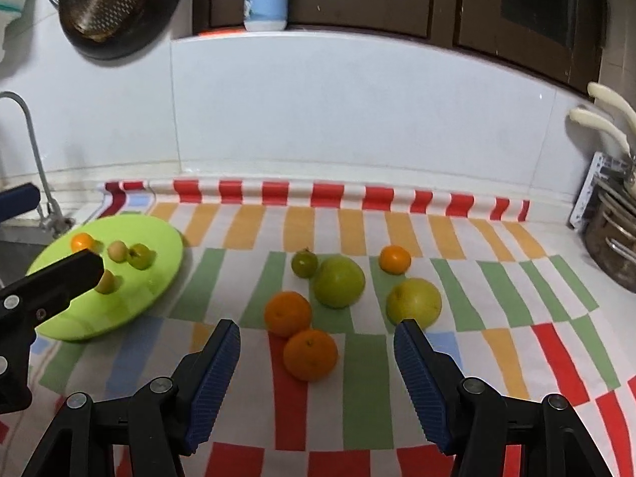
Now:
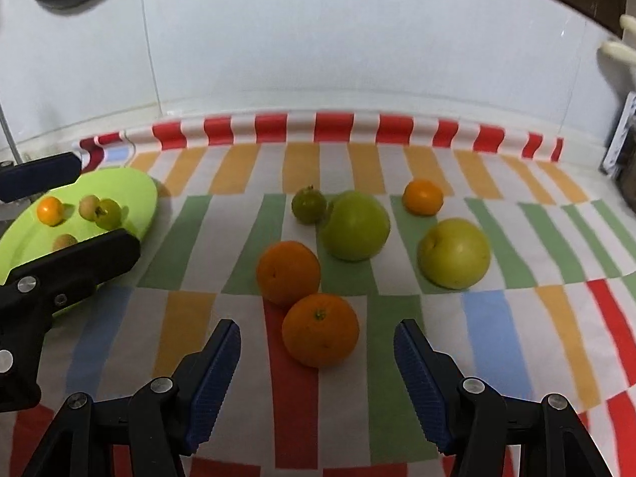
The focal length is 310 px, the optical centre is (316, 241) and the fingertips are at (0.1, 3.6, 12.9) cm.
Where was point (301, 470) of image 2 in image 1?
[294, 452]
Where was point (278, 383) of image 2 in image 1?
[278, 391]
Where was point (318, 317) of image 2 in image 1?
[309, 344]
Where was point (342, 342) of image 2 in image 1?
[325, 363]
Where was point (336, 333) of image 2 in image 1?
[321, 356]
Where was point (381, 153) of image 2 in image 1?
[365, 219]
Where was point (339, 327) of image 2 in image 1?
[324, 352]
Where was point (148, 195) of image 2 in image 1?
[173, 243]
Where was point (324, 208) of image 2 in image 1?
[316, 267]
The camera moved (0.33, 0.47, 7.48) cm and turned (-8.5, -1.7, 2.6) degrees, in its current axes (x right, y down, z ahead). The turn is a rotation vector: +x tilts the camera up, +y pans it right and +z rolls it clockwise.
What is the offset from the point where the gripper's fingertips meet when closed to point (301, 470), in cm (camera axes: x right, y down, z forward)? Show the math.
Same point in image 1: (294, 452)
Lens distortion: large, but it mostly cancels out here
Without the rotation = (294, 452) rotated by (8.5, 1.7, -2.6) degrees = (312, 391)
Shift in y = 391 − 470 = -79 px
Pixels from centre = 391 − 241 = 150 px
Depth = (focal length × move down − pixels from centre × move ahead) ÷ shift = (310 × 0.47 − 150 × 7.48) ÷ (-79) = (145.7 − 1122) ÷ (-79) = -976.3 ÷ (-79) = 12.4 cm
Right of the camera ≈ -0.8 cm
Down from the camera ≈ 11.5 cm
From the fingertips = (right, down, depth) − fingertips = (-0.8, 11.5, 12.4) − (0.1, 3.6, 12.9) = (-0.9, 7.9, -0.5) cm
Between the fingers? no
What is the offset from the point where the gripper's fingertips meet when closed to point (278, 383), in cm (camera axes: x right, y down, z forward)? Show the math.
Same point in image 1: (278, 391)
Lens distortion: too large to triangulate
Depth ≈ 15.9 cm
Right of the camera ≈ -2.2 cm
Down from the camera ≈ 7.9 cm
From the fingertips = (right, down, depth) − fingertips = (-2.2, 7.9, 15.9) − (0.1, 3.6, 12.9) = (-2.3, 4.3, 3.0) cm
Between the fingers? no
